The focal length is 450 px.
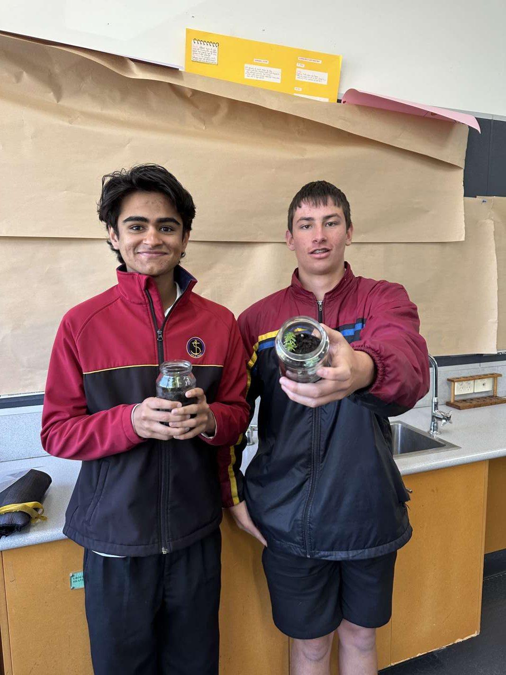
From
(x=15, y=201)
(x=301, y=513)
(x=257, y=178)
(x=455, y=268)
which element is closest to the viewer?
(x=301, y=513)

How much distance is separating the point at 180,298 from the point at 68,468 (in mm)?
744

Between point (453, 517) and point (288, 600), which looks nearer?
point (288, 600)

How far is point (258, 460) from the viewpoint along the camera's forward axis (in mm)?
1083

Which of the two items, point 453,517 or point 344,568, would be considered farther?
point 453,517

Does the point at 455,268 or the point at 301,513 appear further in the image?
the point at 455,268

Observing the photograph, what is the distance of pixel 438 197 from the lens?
177 cm

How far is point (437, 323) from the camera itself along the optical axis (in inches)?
75.1

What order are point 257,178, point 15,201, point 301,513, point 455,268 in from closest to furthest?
point 301,513, point 15,201, point 257,178, point 455,268

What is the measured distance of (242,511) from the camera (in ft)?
3.59

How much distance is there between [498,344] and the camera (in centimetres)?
204

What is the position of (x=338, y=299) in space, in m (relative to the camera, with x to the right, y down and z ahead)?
(0.20, -0.09, 1.05)

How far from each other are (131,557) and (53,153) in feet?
3.69

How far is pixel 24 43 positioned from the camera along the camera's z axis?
1.22 metres

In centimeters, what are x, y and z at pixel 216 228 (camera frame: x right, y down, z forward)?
(-12, -37, 153)

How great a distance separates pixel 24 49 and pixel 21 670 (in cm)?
158

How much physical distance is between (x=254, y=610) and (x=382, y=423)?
2.17 feet

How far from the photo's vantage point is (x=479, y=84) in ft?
6.20

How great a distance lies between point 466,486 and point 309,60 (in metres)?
1.55

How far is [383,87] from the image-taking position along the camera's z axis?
5.65 feet

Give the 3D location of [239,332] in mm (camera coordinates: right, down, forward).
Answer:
(-33, -13, 1067)

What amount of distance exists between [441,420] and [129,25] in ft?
5.68

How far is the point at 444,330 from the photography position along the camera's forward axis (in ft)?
6.30
